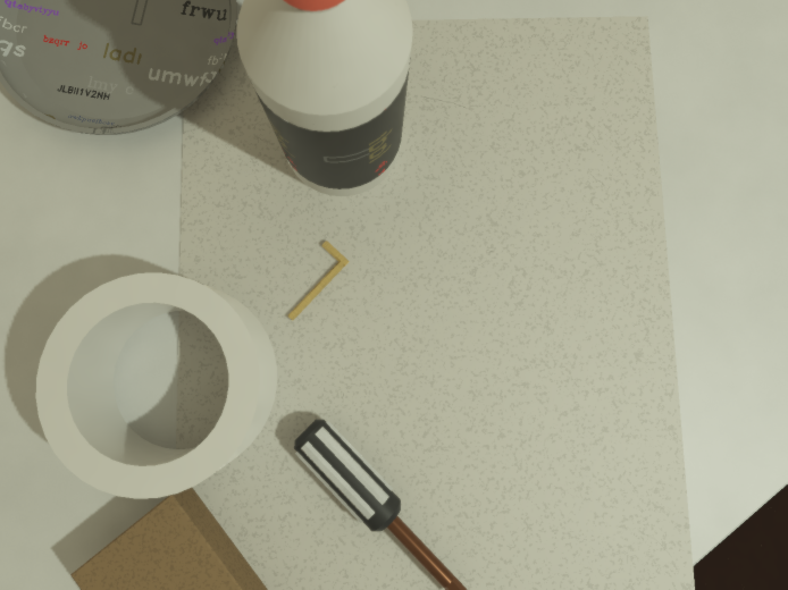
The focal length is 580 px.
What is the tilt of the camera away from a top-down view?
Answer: ~6 deg
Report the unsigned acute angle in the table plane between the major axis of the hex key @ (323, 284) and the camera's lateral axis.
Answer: ~47 deg
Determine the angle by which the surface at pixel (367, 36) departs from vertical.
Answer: ~33 deg
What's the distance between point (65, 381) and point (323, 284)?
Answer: ~135mm
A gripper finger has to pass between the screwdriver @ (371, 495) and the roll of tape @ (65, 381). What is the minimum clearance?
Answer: ~19mm
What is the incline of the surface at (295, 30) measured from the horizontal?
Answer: ~57 deg
